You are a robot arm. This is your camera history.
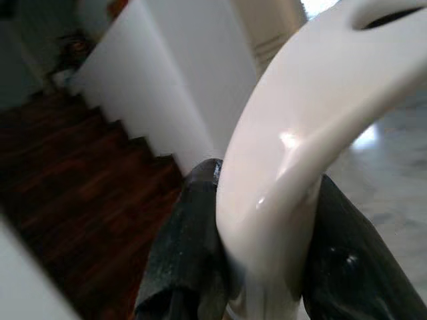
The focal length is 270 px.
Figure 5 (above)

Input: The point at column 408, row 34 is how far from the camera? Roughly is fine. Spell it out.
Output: Seven centimetres.
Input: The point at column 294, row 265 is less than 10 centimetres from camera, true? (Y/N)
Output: Y.
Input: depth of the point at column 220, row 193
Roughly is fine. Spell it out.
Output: Six centimetres.
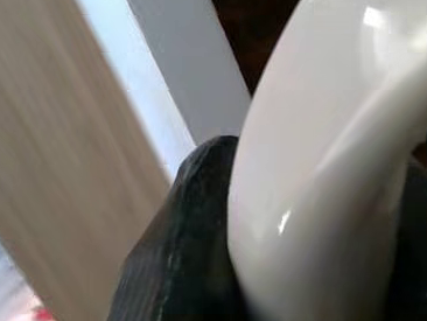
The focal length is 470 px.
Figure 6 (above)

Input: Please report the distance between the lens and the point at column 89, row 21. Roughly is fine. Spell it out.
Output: One hundred eleven centimetres.
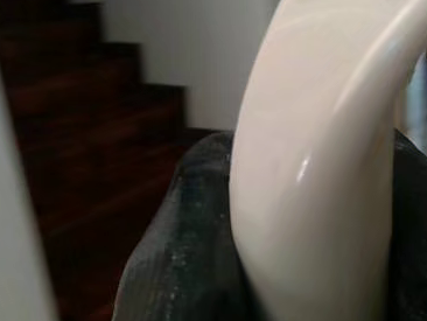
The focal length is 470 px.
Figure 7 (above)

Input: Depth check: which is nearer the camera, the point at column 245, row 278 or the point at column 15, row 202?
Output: The point at column 245, row 278.
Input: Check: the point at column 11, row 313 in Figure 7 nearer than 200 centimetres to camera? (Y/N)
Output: Y.
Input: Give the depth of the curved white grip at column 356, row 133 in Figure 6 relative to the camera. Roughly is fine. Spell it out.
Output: Eight centimetres.
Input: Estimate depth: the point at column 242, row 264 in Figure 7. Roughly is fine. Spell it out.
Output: Six centimetres.
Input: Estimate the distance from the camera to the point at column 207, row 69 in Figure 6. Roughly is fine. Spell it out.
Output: Eighty-six centimetres.
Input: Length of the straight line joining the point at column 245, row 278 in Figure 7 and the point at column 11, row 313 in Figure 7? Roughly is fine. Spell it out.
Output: One hundred centimetres.
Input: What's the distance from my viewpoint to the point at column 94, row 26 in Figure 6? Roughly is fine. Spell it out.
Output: One hundred six centimetres.
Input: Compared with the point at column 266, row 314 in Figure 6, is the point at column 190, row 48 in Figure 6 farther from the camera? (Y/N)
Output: Y.
